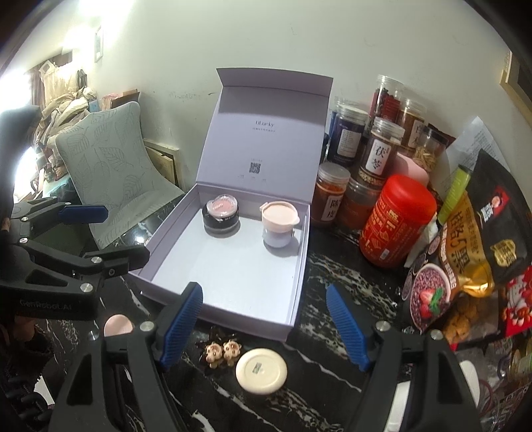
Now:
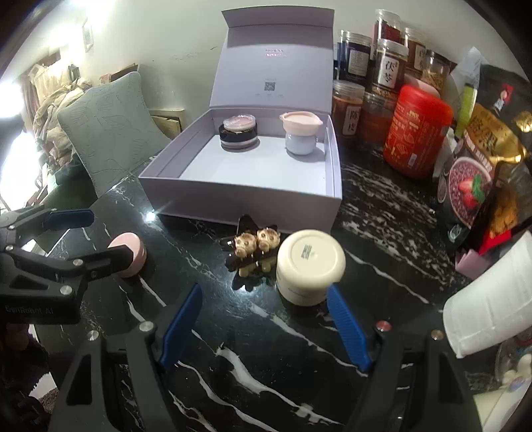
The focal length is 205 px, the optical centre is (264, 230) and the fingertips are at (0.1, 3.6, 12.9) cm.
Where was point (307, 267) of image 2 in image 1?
[255, 379]
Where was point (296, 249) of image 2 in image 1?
[249, 366]
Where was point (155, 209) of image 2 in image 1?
[143, 294]
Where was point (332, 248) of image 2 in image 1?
[276, 366]
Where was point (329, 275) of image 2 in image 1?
[271, 387]
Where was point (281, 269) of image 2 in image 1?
[237, 377]
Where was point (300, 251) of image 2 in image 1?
[252, 367]
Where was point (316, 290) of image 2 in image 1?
[261, 394]
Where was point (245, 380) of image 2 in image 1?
out of view
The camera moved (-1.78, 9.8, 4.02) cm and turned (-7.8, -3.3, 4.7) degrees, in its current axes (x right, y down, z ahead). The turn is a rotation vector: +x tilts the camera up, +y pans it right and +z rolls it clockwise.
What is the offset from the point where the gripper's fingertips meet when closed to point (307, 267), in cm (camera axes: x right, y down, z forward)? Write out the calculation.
Match in image 1: (255, 379)
Lens distortion: too large to triangulate
Estimated depth ≈ 14.0 cm
Right of the camera = (x - centre x) × depth / focal length = (307 - 264) × 14.0 / 205 = 2.9 cm
Down from the camera = (y - centre y) × depth / focal length = (267 - 230) × 14.0 / 205 = 2.5 cm
From the fingertips = (right, down, depth) - fingertips = (2.9, 2.5, 14.0) - (0.1, 3.6, 12.9) = (2.8, -1.1, 1.1) cm
If I closed now, would that point be between the fingertips? maybe
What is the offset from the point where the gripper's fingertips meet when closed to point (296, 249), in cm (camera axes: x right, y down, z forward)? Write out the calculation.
Match in image 1: (249, 366)
Lens distortion: too large to triangulate
Estimated depth ≈ 15.0 cm
Right of the camera = (x - centre x) × depth / focal length = (296 - 264) × 15.0 / 205 = 2.3 cm
Down from the camera = (y - centre y) × depth / focal length = (249 - 230) × 15.0 / 205 = 1.4 cm
From the fingertips = (right, down, depth) - fingertips = (2.3, 1.4, 15.0) - (0.1, 3.6, 12.9) = (2.2, -2.2, 2.1) cm
If I closed now, would that point be between the fingertips? no
